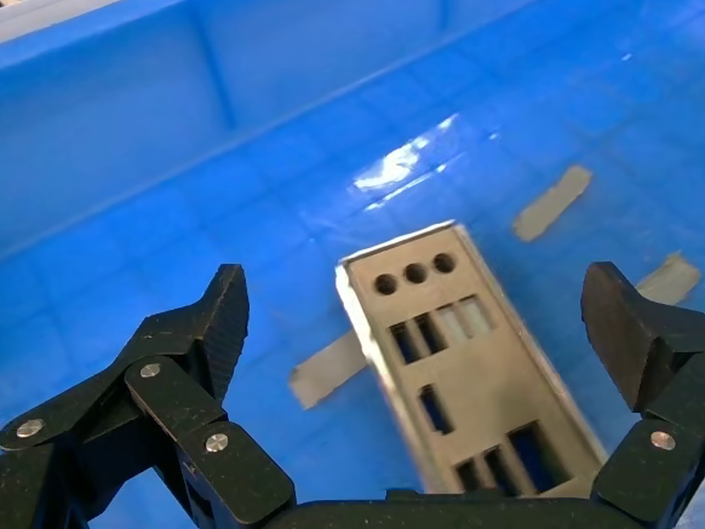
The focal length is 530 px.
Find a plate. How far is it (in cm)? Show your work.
Location: (480, 371)
Opposite edges: (393, 409), (536, 344)
Apparent size = √((536 − 393)² + (409 − 344)²) = 157 px
Real size ≈ 4.6 cm
Distance from the camera = focal length × real size ÷ apparent size = 530 × 4.6 ÷ 157 = 15.5 cm
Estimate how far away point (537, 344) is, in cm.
16.8
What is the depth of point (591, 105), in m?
0.23
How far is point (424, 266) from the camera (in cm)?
17.2
